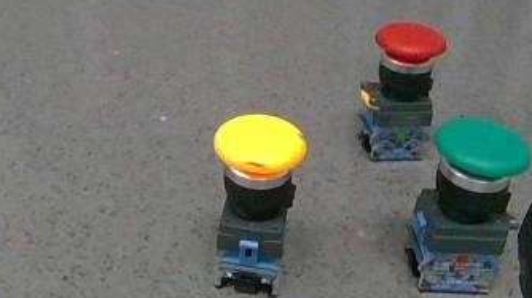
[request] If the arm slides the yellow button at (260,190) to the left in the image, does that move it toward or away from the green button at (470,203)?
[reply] away from
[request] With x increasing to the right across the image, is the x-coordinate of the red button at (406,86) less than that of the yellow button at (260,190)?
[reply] no
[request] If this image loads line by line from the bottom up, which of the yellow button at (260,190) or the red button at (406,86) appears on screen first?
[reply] the yellow button
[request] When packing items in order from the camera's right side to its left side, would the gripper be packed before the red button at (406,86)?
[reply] no
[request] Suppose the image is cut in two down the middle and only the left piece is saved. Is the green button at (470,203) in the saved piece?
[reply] no
